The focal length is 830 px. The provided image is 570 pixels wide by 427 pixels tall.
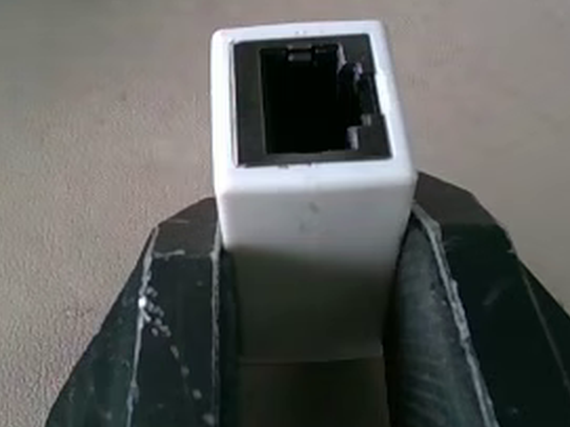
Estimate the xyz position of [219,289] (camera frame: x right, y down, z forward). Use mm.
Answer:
(-6, 7, 74)

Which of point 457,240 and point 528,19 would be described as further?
point 528,19

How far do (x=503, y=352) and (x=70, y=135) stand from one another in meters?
0.070

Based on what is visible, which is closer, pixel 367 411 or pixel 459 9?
pixel 367 411

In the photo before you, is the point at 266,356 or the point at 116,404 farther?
the point at 266,356

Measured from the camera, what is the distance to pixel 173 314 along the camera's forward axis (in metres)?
0.070

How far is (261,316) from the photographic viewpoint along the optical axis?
0.090m

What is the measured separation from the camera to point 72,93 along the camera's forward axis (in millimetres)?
118

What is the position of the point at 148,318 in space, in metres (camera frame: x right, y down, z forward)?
(-0.012, 0.009, 0.071)

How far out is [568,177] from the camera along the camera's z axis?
0.376ft

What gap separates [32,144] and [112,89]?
0.048ft

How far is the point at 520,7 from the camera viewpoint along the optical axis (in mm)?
135

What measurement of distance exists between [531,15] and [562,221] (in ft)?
0.135

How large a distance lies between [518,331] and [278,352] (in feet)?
0.112

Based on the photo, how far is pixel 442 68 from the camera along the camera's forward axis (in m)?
0.126

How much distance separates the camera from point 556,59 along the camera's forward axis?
12.8cm

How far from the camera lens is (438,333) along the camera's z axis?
7.2 cm
